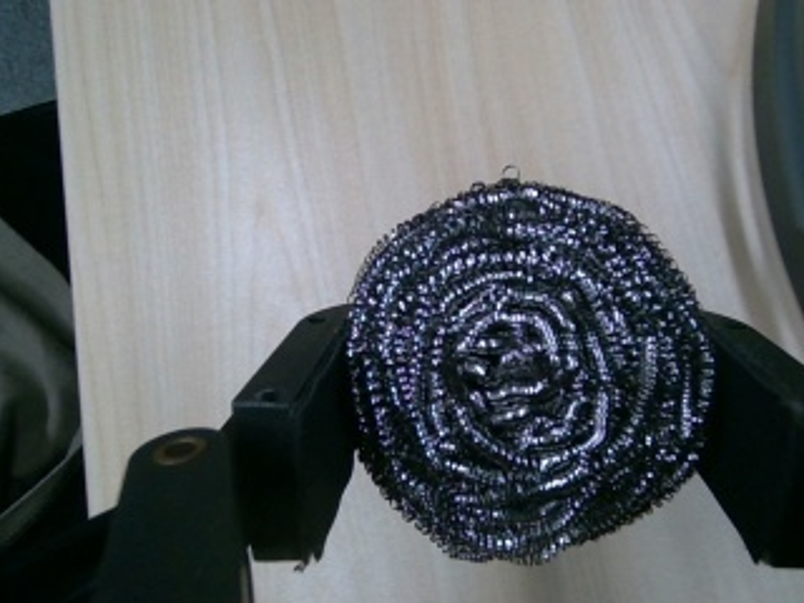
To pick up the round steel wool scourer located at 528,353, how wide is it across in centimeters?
Best guess: 4.7 centimetres.
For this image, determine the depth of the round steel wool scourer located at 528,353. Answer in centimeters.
Depth: 6.4 centimetres.
